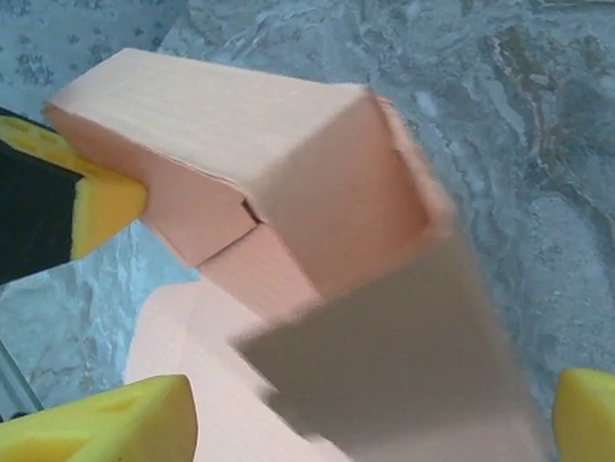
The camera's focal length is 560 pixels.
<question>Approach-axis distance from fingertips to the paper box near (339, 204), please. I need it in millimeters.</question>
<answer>35 mm</answer>
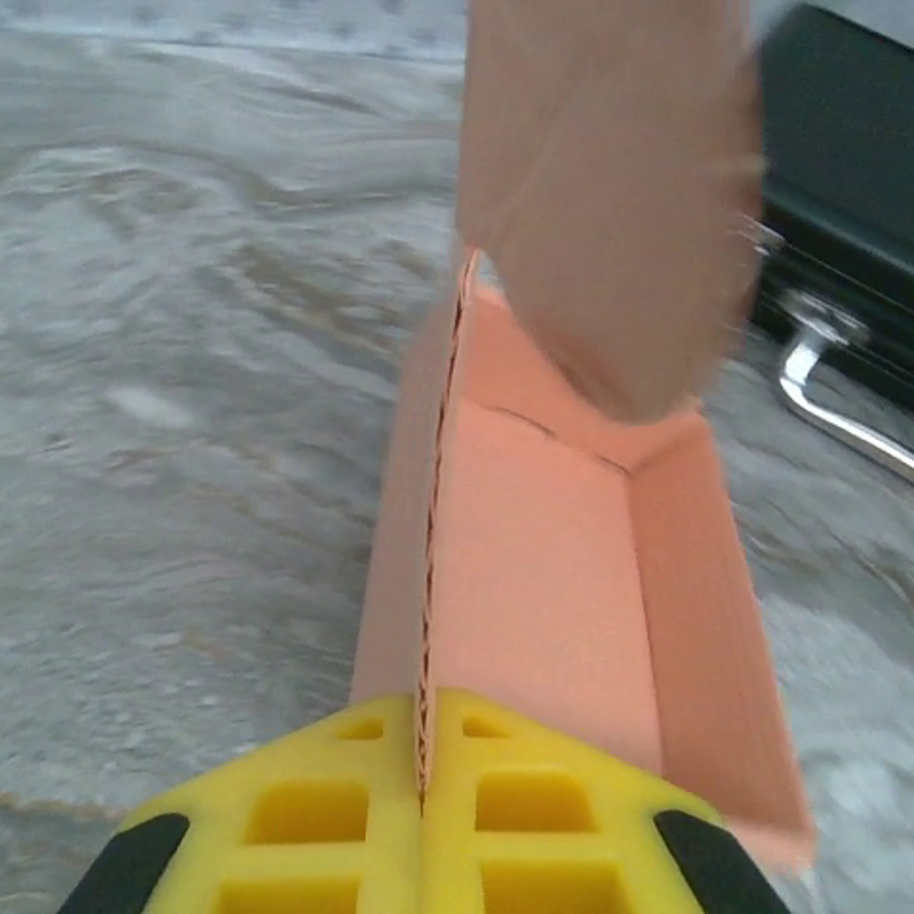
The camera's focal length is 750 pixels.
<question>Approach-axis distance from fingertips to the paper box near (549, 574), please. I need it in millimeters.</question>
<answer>136 mm</answer>
